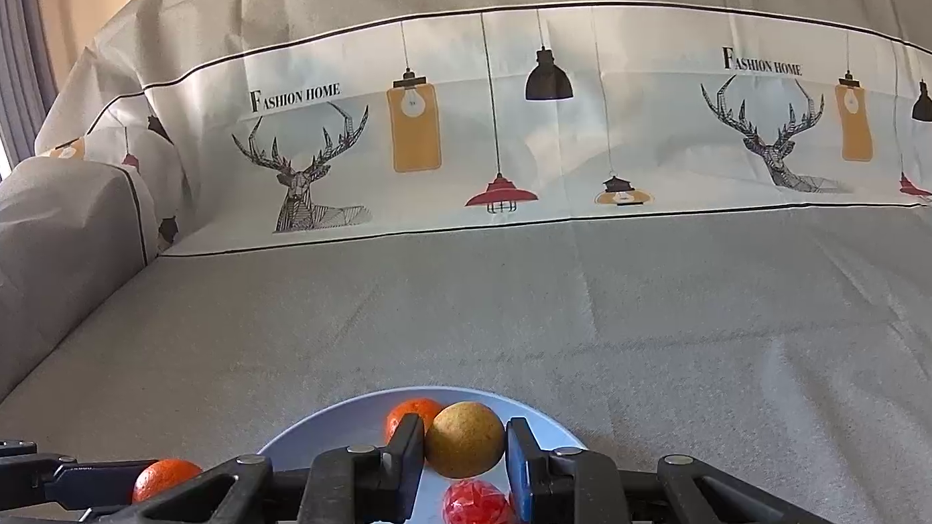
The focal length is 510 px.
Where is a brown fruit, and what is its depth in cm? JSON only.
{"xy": [464, 439], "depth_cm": 13.1}
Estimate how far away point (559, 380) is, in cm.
32.2
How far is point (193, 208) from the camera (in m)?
0.63
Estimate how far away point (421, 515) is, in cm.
24.2
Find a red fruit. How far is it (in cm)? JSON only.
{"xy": [167, 470], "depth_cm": 16.1}
